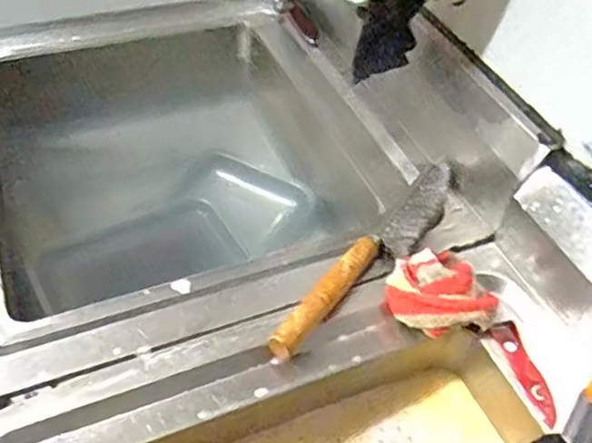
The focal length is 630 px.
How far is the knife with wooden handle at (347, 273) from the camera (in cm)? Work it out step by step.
Opposite edges: (454, 173), (275, 358)
Physical size ≈ 26.2 cm
Size in pixels = √((454 - 275)² + (358 - 173)²) = 257 px
Distance from the camera = focal length · physical size / size in pixels = 630 · 26.2 / 257 = 64.2 cm
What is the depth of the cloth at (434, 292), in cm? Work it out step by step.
Opposite edges: (384, 298), (497, 298)
Physical size ≈ 11.1 cm
Size in pixels = 497 - 384 = 113 px
Distance from the camera = focal length · physical size / size in pixels = 630 · 11.1 / 113 = 61.9 cm
